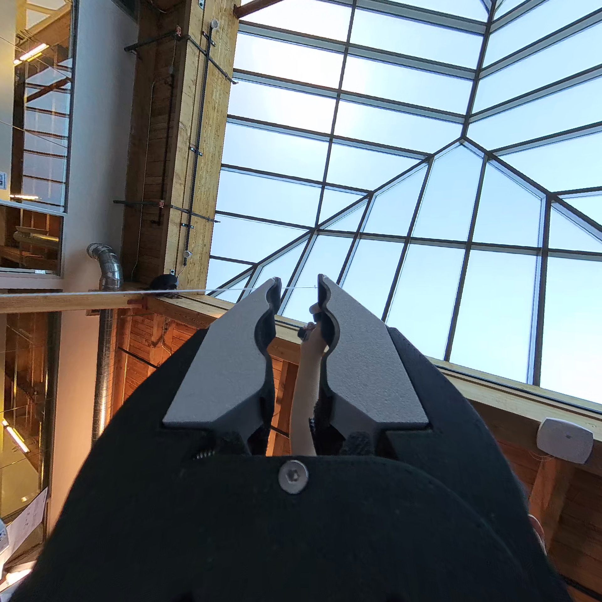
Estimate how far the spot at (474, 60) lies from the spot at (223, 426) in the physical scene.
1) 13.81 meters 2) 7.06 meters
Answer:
2)
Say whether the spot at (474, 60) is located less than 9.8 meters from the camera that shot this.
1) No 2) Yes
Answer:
2)
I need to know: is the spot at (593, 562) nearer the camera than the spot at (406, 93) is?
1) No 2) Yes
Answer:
2)
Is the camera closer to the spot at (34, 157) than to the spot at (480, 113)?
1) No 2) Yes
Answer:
2)
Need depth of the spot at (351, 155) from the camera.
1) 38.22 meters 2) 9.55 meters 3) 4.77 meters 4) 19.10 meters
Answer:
3)
